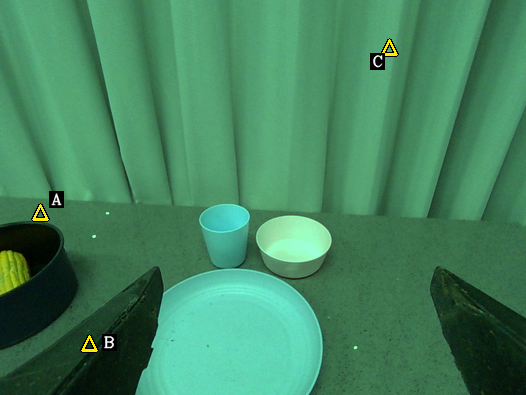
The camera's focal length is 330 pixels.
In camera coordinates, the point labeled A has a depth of 0.683 meters.
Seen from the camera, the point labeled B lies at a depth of 0.067 meters.
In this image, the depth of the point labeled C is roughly 0.506 meters.
